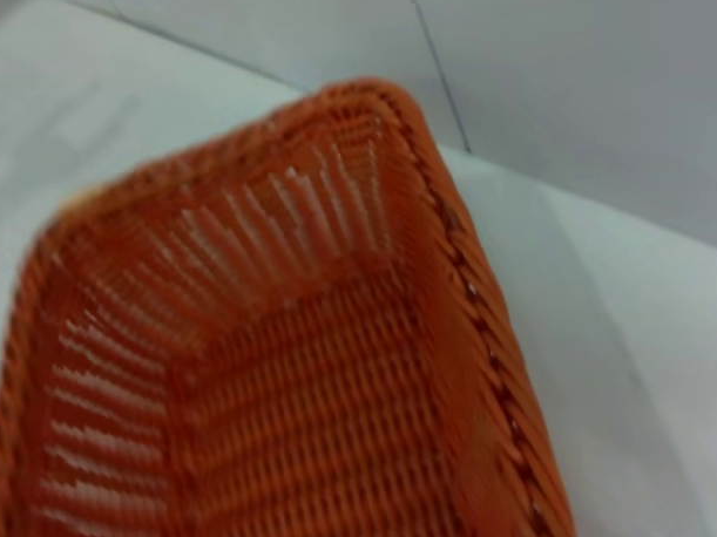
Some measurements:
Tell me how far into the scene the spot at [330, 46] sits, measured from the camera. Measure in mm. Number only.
423

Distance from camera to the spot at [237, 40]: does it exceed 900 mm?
No.

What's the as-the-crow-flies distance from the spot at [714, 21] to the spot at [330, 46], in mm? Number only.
230

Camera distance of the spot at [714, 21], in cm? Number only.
24.6

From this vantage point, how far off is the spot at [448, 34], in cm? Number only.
34.6

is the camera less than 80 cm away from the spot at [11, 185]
Yes.

